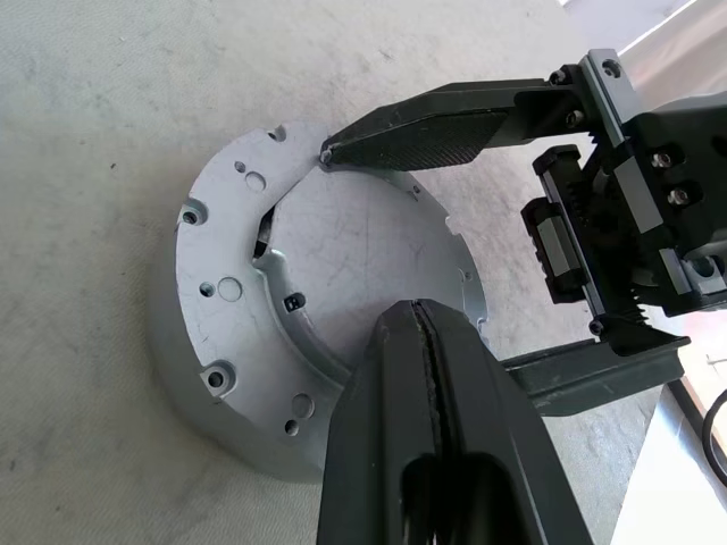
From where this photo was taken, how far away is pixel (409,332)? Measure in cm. 7.7 centimeters
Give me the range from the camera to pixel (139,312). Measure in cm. 12.1 centimeters
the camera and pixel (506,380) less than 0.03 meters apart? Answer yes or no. no
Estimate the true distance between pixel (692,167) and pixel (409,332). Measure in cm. 8.9 centimeters
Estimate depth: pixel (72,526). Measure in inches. 3.8 inches
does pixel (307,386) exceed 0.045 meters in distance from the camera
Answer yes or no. yes
